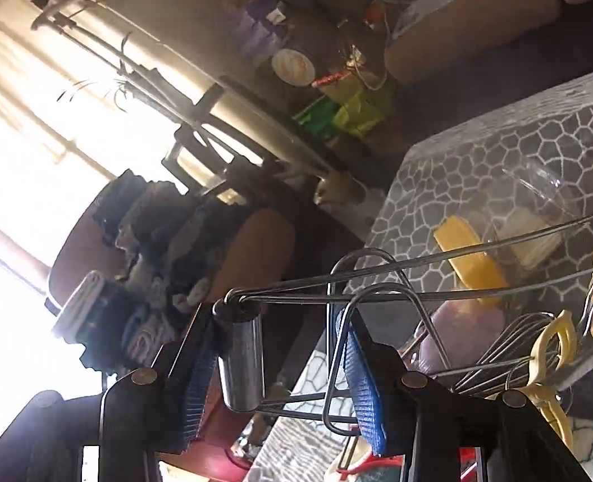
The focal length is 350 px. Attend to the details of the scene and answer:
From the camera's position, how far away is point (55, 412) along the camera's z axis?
6.3cm

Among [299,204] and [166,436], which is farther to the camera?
[299,204]

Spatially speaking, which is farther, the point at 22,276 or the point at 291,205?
the point at 22,276

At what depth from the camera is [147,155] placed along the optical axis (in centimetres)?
148.9

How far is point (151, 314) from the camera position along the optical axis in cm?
95.6

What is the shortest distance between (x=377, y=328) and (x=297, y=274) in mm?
589

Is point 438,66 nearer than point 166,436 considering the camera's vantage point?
No

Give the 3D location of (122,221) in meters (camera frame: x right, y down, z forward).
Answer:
(-0.575, -0.058, 1.040)

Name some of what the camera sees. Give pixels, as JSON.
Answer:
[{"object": "wire masher", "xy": [427, 296]}]

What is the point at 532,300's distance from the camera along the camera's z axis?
10.12 inches

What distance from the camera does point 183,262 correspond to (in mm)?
993

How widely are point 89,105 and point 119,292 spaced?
993 mm

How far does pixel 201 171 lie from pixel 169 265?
2.052 ft

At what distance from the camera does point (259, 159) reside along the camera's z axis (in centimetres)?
165.6

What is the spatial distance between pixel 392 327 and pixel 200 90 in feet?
5.28

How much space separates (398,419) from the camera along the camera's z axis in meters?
0.07

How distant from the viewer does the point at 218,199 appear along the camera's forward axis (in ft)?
3.55

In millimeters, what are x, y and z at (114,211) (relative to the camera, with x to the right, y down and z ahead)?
(-615, -94, 1051)
